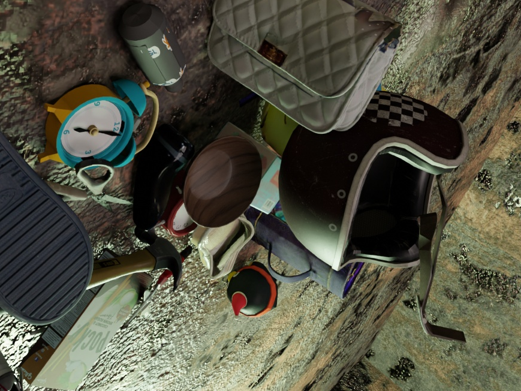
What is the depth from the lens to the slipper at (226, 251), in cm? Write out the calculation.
Edges: (199, 257), (254, 227)
Real span parallel to the image plane ~ 9.7 cm
Span in pixels = sqrt((254 - 199)**2 + (257 - 227)**2) = 63 px
Focal length ~ 550 px
Distance = focal length * real span / span in pixels = 550 * 9.7 / 63 = 84.7 cm
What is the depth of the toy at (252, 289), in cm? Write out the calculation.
Edges: (253, 261), (253, 317)
Real span parallel to the image plane ~ 10.6 cm
Span in pixels = 317 - 261 = 56 px
Distance = focal length * real span / span in pixels = 550 * 10.6 / 56 = 104.1 cm
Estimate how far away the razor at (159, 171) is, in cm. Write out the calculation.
Edges: (178, 131), (133, 221)
Real span parallel to the image plane ~ 12.2 cm
Span in pixels = sqrt((178 - 133)**2 + (221 - 131)**2) = 101 px
Distance = focal length * real span / span in pixels = 550 * 12.2 / 101 = 66.4 cm
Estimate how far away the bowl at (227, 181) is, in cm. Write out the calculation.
Edges: (220, 137), (220, 227)
Real span parallel to the image plane ~ 11.0 cm
Span in pixels = 227 - 137 = 90 px
Distance = focal length * real span / span in pixels = 550 * 11.0 / 90 = 67.2 cm
